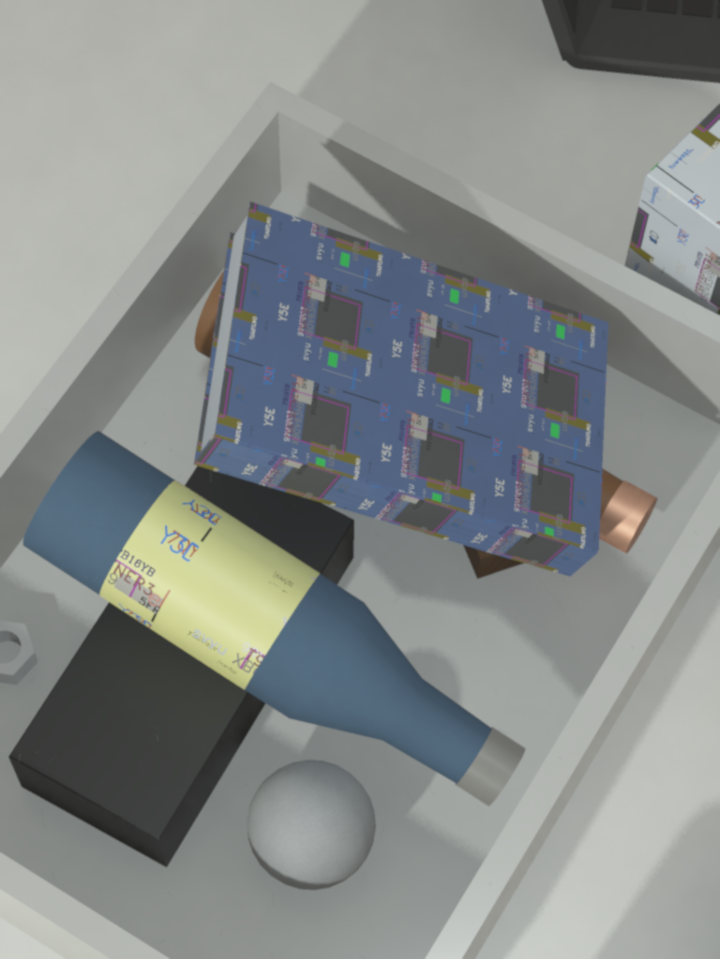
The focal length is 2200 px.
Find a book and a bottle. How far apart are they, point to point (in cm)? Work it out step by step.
Book: pixel (406, 392), depth: about 97.3 cm
Bottle: pixel (253, 612), depth: about 92.6 cm
Difference across the image: about 11.5 cm
Depth difference = 97.3 - 92.6 = 4.7 cm
Straight-line distance = sqrt(difference across the image^2 + depth difference^2) = sqrt(11.5^2 + 4.7^2) = 12.4 cm
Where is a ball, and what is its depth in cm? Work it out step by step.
Location: (311, 824)
Edge pixels: (265, 779), (356, 870)
Span in the image = sqrt((356 - 265)^2 + (870 - 779)^2) = 129 px
Actual span: about 5.6 cm
Depth = focal length * actual span / span in the image = 2200 * 5.6 / 129 = 95.5 cm
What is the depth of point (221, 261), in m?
1.11
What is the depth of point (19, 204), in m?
1.14
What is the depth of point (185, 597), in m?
0.93
